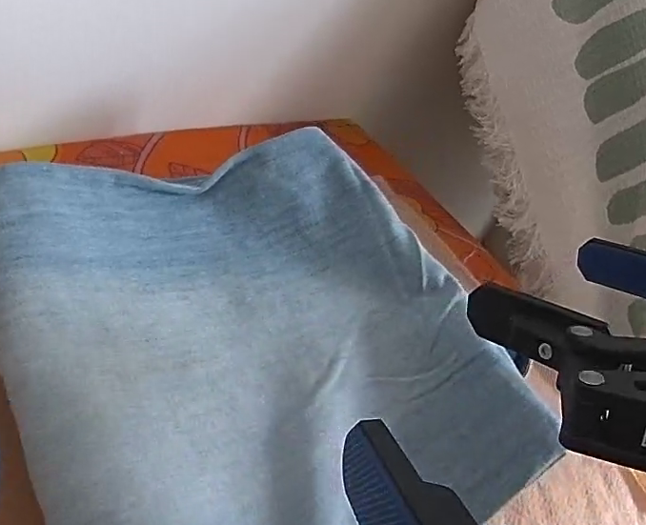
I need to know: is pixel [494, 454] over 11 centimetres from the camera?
Yep

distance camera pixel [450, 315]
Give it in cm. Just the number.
29.6

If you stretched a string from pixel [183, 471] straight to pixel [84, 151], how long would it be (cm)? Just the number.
26.1

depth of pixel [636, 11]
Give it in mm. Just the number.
419

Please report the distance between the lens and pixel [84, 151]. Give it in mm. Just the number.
373

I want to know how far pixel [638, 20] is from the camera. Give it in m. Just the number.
0.420

